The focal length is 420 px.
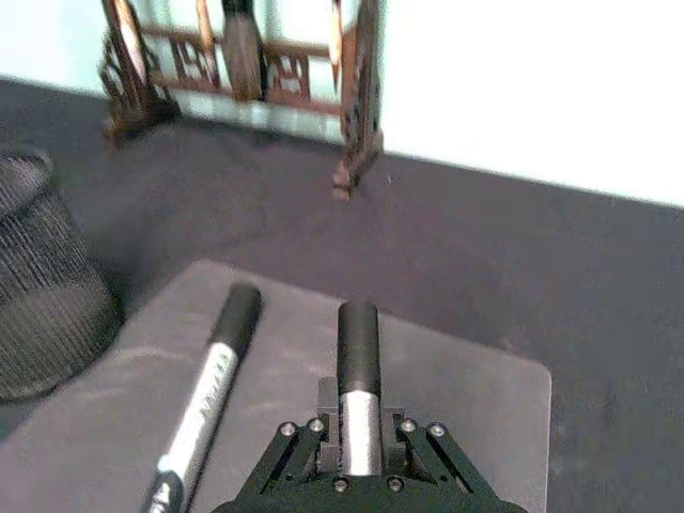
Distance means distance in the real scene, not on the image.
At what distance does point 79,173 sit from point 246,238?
0.646 feet

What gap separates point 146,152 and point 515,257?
0.35 metres

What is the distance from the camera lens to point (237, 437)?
191 mm

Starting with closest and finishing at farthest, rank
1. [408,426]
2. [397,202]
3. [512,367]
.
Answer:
[408,426], [512,367], [397,202]

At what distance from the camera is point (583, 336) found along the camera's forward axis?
0.24 m

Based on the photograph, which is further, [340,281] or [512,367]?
[340,281]

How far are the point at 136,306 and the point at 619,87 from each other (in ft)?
1.21

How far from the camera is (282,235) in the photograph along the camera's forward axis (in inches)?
12.22

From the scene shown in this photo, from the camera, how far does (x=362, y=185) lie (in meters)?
0.37

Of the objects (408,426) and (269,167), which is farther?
(269,167)

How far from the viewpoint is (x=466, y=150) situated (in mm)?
385

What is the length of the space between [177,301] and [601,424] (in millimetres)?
236

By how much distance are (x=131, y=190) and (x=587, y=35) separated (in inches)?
14.80

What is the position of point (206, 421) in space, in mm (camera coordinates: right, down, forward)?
(-58, 72, 183)

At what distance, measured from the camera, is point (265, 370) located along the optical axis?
0.22 m

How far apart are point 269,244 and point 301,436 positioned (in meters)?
0.19

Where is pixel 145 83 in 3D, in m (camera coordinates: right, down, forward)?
(-0.192, -0.171, 0.413)

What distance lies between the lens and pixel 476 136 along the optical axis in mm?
374

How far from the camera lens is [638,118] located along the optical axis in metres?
0.32

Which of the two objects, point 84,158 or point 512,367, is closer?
point 512,367

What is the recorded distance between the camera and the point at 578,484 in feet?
0.58

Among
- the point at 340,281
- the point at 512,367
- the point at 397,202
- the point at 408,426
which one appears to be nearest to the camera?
the point at 408,426

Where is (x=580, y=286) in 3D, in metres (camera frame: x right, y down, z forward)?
(0.155, 0.019, 0.268)
